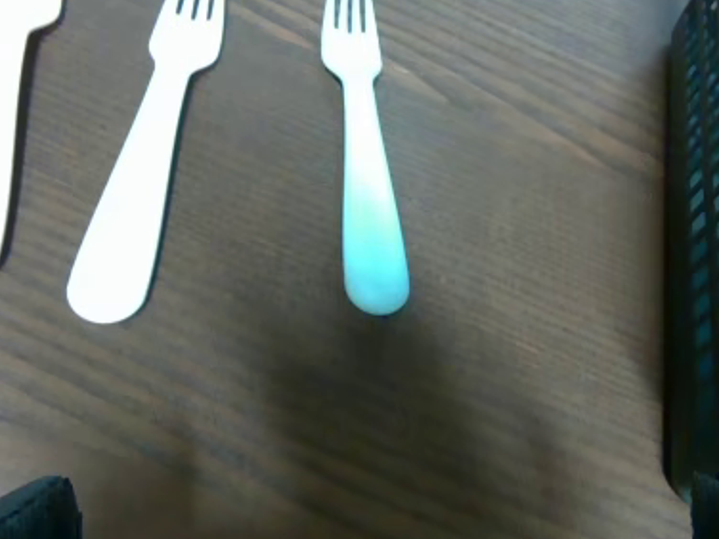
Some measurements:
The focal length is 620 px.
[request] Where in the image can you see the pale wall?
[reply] I can't spot any pale wall.
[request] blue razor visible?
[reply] No.
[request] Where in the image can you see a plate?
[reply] I don't see any plate in this image.
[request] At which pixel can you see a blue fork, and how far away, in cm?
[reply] <364, 148>, 24.4 centimetres
